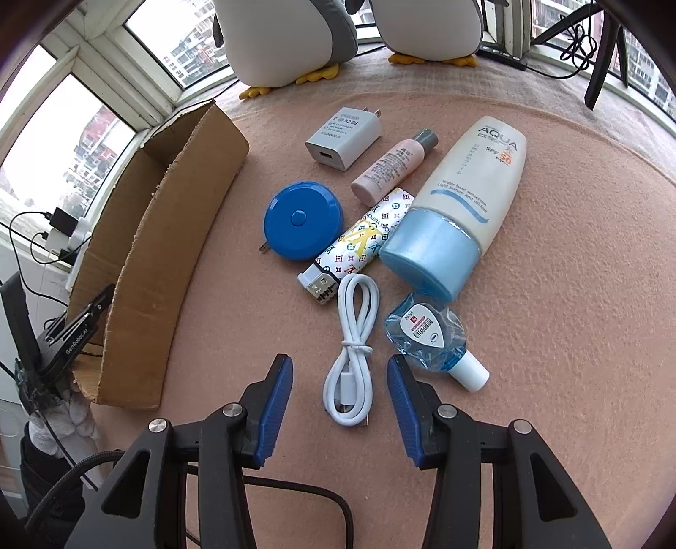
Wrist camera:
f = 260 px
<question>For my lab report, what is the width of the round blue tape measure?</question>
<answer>49 mm</answer>
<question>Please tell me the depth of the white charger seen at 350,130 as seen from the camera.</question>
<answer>155 mm</answer>
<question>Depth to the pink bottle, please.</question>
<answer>140 mm</answer>
